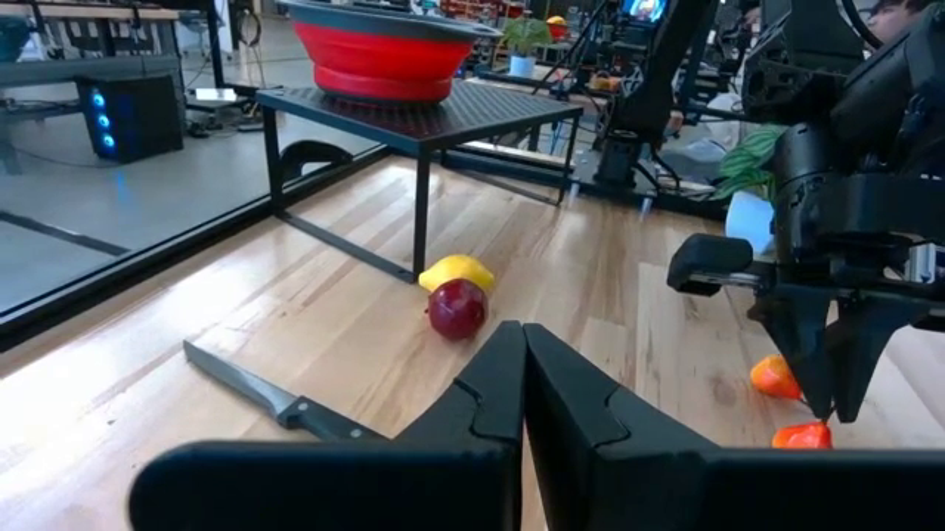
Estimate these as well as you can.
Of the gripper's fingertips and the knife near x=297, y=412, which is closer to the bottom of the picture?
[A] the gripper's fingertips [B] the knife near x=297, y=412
[B]
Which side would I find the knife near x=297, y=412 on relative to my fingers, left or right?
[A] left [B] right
[A]
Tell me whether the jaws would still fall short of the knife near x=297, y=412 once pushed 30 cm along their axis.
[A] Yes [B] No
[B]
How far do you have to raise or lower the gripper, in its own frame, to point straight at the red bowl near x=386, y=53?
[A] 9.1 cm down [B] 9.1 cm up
[B]
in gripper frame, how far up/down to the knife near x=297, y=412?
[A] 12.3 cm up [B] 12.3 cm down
[B]
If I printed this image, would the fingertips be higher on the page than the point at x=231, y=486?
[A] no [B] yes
[B]
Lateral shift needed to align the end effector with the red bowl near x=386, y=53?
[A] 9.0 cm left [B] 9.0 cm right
[A]
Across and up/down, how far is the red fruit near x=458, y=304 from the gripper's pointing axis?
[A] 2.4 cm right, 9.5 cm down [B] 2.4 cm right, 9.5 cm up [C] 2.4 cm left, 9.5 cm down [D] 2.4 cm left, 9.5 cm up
[C]
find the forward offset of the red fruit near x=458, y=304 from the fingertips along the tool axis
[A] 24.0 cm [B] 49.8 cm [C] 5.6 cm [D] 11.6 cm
[A]
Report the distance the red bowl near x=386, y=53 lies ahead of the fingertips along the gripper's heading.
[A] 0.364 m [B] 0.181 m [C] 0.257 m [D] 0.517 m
[A]
